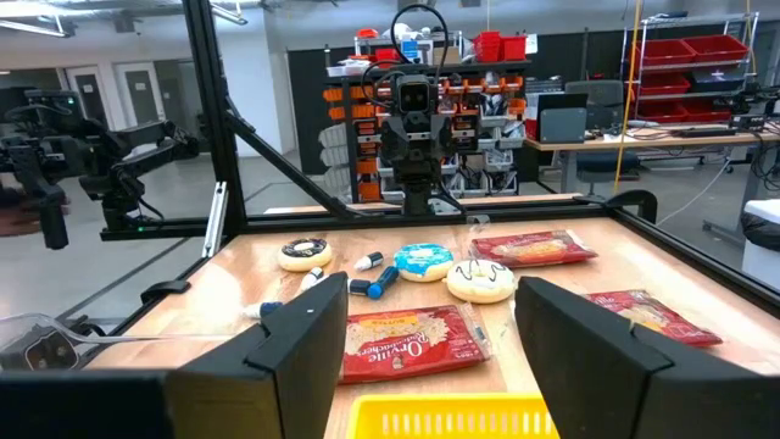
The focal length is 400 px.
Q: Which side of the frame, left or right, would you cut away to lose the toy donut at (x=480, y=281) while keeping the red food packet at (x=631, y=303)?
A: left
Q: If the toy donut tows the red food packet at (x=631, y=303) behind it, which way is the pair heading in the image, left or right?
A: left
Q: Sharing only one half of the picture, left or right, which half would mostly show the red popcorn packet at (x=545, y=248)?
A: right
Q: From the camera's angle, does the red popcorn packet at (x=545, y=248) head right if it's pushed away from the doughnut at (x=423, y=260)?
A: yes
